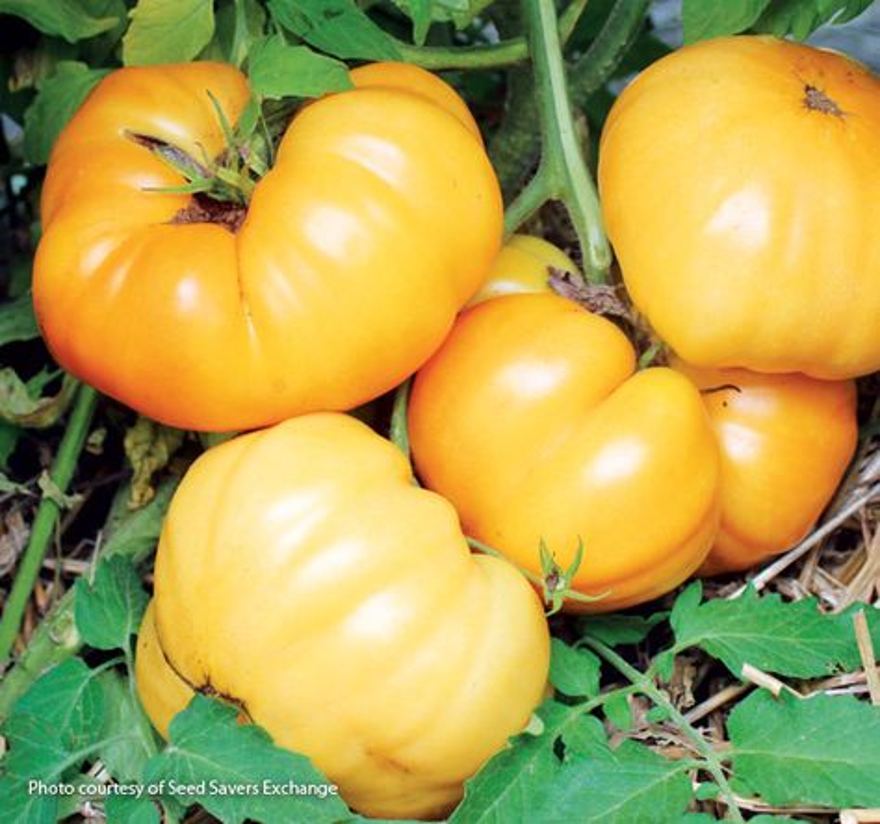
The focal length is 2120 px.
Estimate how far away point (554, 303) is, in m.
0.54
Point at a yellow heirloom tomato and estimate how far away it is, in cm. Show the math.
Location: (264, 260)
Opposite edges: (34, 283), (498, 205)
Size in the image = √((498 − 34)² + (283 − 205)²) = 471 px
True size ≈ 11.4 cm
Depth = focal length × true size ÷ size in the image = 2120 × 11.4 ÷ 471 = 51.3 cm
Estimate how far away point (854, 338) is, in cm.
52.3
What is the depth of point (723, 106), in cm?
52.5
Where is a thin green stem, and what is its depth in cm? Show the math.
Location: (672, 717)
Opposite edges: (589, 637), (743, 819)
Size in the image = √((743 − 589)² + (819 − 637)²) = 238 px
True size ≈ 5.8 cm
Depth = focal length × true size ÷ size in the image = 2120 × 5.8 ÷ 238 = 51.7 cm
